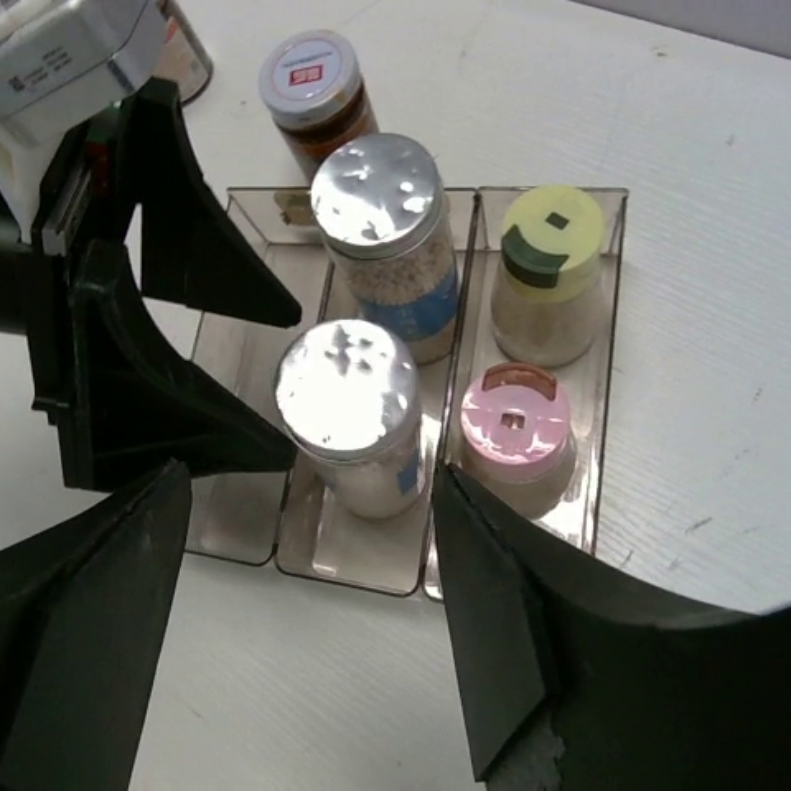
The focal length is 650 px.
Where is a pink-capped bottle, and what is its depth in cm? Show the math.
Position in the image: (514, 416)
Edges: (464, 445), (572, 436)
Span in the image = sqrt((572 - 464)^2 + (445 - 436)^2) = 108 px
True span ≈ 4.5 cm
Depth = focal length * true span / span in the image = 650 * 4.5 / 108 = 27.1 cm
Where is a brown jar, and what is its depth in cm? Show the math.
Position in the image: (310, 83)
Edges: (276, 122), (360, 73)
Span in the image = sqrt((360 - 276)^2 + (122 - 73)^2) = 97 px
True span ≈ 5.7 cm
Depth = focal length * true span / span in the image = 650 * 5.7 / 97 = 38.2 cm
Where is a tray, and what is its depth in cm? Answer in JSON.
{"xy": [256, 519], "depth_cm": 41.4}
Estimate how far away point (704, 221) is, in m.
0.390
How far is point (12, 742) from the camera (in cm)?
7.0
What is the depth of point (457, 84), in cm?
46.7
